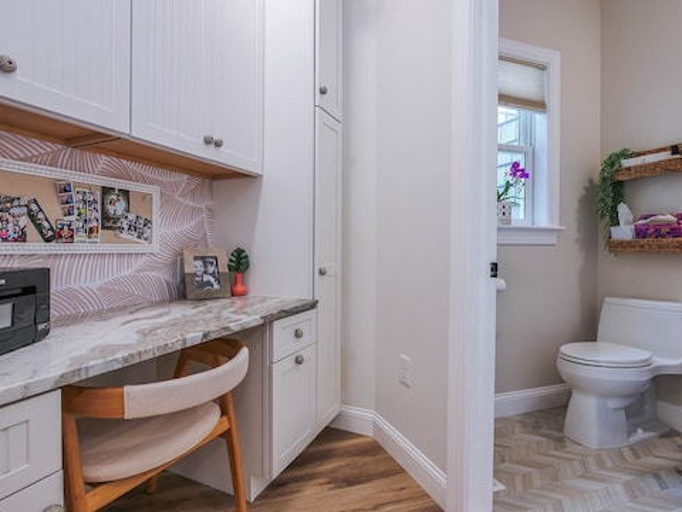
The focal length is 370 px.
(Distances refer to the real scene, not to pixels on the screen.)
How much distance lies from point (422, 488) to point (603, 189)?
214 centimetres

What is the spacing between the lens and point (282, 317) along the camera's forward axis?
143 cm

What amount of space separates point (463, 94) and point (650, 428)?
222cm

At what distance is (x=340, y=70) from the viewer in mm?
1964

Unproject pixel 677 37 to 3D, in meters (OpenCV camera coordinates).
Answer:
(1.93, -1.26, 2.30)

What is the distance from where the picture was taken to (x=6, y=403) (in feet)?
1.89

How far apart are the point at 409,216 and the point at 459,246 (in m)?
0.40

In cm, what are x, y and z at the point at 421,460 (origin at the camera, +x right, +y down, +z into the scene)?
(34, 88, 163)

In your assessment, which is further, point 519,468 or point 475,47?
point 519,468

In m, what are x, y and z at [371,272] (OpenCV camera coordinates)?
(0.16, 0.09, 2.05)

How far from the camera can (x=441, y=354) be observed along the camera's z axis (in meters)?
1.53

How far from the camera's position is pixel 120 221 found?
1.38 metres

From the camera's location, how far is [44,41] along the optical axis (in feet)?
2.84

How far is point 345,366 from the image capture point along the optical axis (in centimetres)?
210

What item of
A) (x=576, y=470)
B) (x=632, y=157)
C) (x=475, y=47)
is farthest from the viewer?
(x=632, y=157)

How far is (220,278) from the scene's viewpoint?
167 cm

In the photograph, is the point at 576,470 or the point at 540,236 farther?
the point at 540,236

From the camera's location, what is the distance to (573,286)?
2.59 metres

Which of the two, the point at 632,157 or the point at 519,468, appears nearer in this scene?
the point at 519,468

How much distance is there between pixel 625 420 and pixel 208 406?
2251mm

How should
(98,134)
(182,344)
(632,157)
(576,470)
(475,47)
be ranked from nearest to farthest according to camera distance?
(182,344), (98,134), (475,47), (576,470), (632,157)

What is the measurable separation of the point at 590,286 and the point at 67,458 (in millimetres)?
2975

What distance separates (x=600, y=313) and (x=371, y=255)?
67.2 inches
